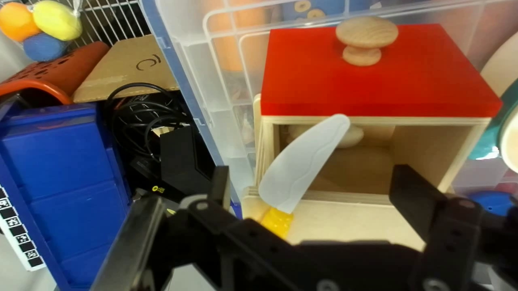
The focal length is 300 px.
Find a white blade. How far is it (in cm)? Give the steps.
Location: (302, 165)
Edge pixels: (286, 146), (320, 169)
Span in the image = √((320 - 286)² + (169 - 146)²) = 41 px
Real span ≈ 2.2 cm
Depth = focal length · real span / span in the image = 300 · 2.2 / 41 = 16.1 cm
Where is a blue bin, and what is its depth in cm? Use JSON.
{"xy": [60, 150], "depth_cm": 41.4}
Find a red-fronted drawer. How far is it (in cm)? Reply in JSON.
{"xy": [356, 88], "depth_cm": 15.6}
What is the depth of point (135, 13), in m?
0.61
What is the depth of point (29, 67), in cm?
66.4
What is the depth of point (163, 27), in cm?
23.1
